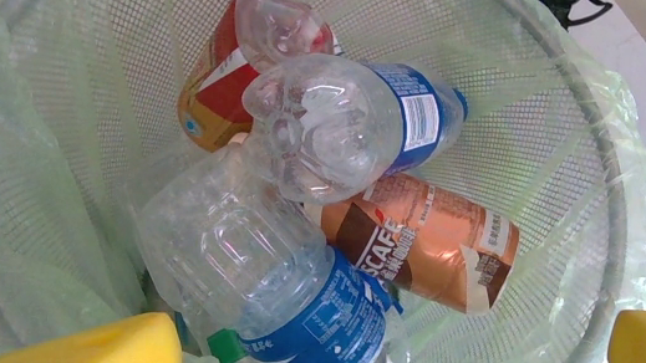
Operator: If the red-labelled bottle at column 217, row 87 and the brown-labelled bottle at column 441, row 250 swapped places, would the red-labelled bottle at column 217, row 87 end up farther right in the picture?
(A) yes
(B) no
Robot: A
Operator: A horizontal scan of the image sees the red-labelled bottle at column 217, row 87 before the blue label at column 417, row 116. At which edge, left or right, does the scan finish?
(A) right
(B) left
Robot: A
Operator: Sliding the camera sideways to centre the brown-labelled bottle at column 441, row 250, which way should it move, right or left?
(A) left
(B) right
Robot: B
